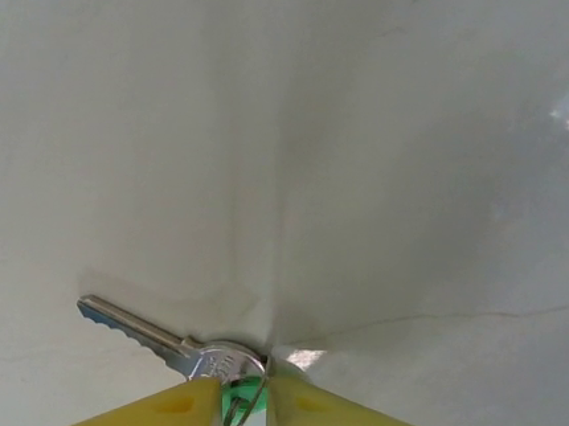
what is distance of the green-tagged key at pixel (164, 344) to the camera
Reply in plain English.

The distance between the camera and the green-tagged key at pixel (164, 344) comes out to 10.3 cm.

distance camera point (40, 117)
Reply in plain English.

The scene depth at point (40, 117) is 8.7 cm.

How far from the camera would you say point (437, 97) is? Reply in plain English.

The scene depth at point (437, 97) is 7.9 cm.

How far away does point (335, 16) sit from the point where this was shot? Reply in plain English.

Measured from the camera, point (335, 16) is 7.6 cm away.

Camera-to-point (267, 40) range? Reply in plain English.

The camera is separated from point (267, 40) by 7.8 cm.

What distance is there between the green-tagged key at pixel (164, 344) and point (40, 117)? Reply in plain English.

The green-tagged key at pixel (164, 344) and point (40, 117) are 5.0 cm apart.

What's the distance from my viewpoint to point (285, 306)? Reply in plain English.

The distance between the lens and point (285, 306) is 9.7 cm.

Is point (457, 93) out past 10 cm from the camera?

No

